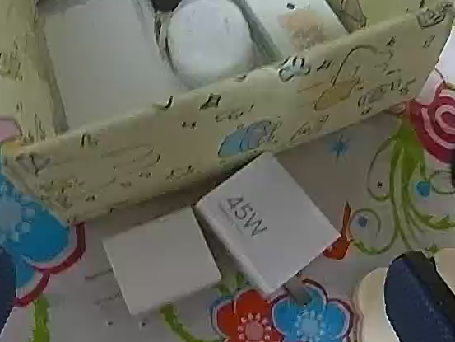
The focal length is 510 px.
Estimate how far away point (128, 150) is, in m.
0.18
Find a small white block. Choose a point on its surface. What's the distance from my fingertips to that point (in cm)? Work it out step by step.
Where the fingertips would meet: pixel (195, 242), depth ≈ 13.1 cm
Small white block: pixel (163, 260), depth ≈ 22.3 cm
Ahead = object depth - fingertip depth = 22.3 - 13.1 = 9.2 cm
Right of the fingertips ≈ -1.5 cm
Down from the fingertips ≈ 3.4 cm
Total distance = √(ahead² + right² + down²) = √(9.2² + (-1.5)² + 3.4²) = 9.9 cm
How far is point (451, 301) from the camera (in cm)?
8.5
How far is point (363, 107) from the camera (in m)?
0.24
